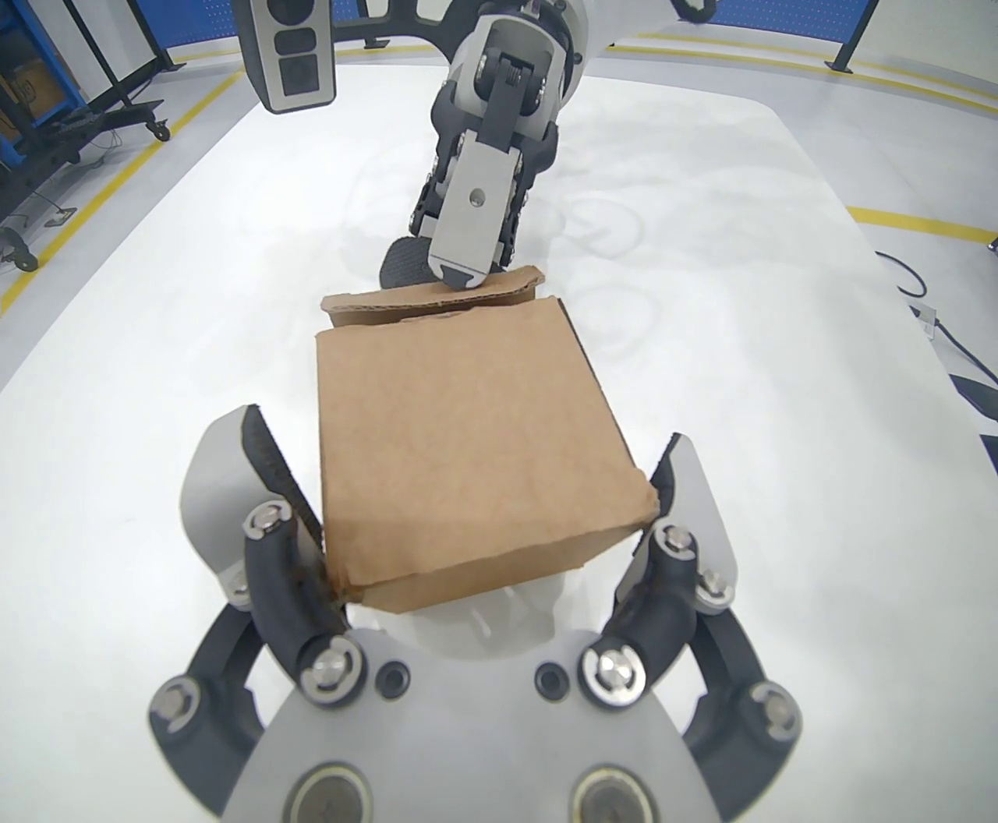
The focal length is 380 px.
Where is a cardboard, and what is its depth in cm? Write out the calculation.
Pixel: (476, 458)
Endpoints: (321, 460), (612, 418)
Span in pixels = sqrt((612 - 321)**2 + (460 - 418)**2) = 294 px
Actual span ~ 7.7 cm
Depth = focal length * actual span / span in pixels = 380 * 7.7 / 294 = 10.0 cm
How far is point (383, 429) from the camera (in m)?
0.097
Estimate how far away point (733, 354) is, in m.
0.218
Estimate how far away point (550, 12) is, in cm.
15.7
